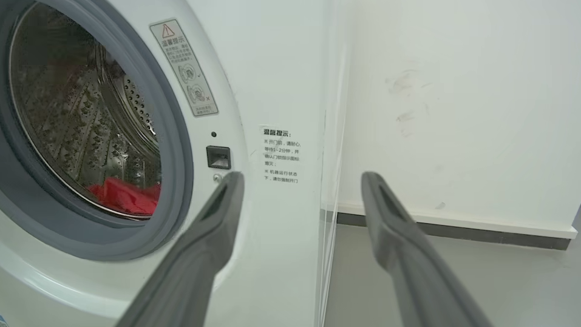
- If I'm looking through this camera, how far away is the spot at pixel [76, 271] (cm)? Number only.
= 41.9
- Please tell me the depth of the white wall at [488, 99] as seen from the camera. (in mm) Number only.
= 742
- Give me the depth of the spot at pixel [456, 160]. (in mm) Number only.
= 814
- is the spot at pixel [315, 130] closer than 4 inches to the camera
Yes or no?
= no
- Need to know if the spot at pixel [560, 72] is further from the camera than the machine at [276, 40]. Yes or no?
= yes
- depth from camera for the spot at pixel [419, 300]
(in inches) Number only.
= 2.7
